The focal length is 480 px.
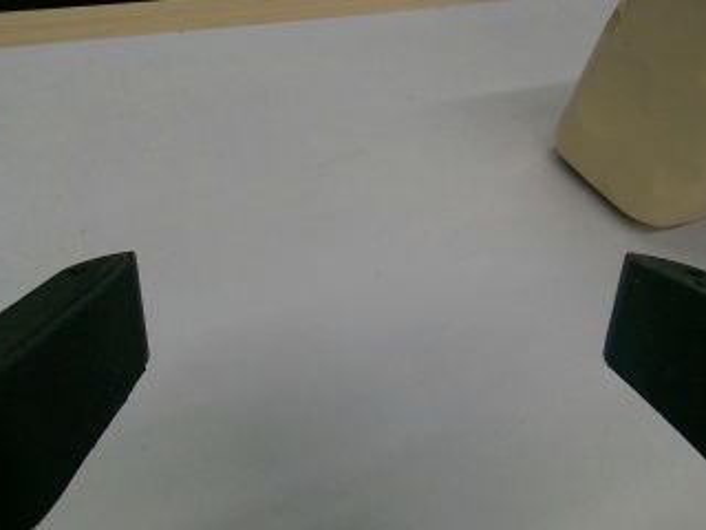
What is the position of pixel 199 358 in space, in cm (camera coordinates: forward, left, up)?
(17.4, 5.6, -3.4)

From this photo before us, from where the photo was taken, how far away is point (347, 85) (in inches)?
11.66

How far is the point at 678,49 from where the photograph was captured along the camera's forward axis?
190 mm

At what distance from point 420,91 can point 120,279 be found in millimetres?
258

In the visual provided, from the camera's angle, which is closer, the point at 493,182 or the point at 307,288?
the point at 307,288

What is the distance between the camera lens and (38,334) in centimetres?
6.3

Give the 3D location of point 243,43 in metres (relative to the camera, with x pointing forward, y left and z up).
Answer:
(0.317, 0.073, 0.148)

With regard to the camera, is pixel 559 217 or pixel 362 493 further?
pixel 559 217

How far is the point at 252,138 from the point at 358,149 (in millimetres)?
57

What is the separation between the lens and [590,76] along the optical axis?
22.9 cm

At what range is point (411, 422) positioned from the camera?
0.548 ft

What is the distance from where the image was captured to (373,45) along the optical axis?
1.084ft

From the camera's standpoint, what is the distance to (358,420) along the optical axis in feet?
0.54

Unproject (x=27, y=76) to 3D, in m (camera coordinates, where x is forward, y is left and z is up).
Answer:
(0.271, 0.188, 0.109)

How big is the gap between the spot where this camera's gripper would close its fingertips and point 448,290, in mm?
99

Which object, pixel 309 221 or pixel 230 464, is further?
pixel 309 221

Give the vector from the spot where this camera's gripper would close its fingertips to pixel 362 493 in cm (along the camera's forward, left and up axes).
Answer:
(3.9, 0.5, -7.0)

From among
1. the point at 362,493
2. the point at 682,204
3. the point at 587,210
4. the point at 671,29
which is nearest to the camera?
the point at 362,493

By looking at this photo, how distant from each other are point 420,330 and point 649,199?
0.419 ft

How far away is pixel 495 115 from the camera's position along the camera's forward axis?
0.29 m

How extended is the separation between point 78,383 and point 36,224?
0.17 metres

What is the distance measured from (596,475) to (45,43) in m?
0.39

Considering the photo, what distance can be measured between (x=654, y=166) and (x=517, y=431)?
136 millimetres

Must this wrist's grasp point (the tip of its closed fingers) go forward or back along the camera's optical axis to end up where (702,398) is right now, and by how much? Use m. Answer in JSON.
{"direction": "back", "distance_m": 0.034}

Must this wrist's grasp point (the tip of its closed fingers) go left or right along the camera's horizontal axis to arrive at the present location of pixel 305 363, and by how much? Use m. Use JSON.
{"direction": "left", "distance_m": 0.025}

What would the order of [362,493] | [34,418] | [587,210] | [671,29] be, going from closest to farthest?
1. [34,418]
2. [362,493]
3. [671,29]
4. [587,210]

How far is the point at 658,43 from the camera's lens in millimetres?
196
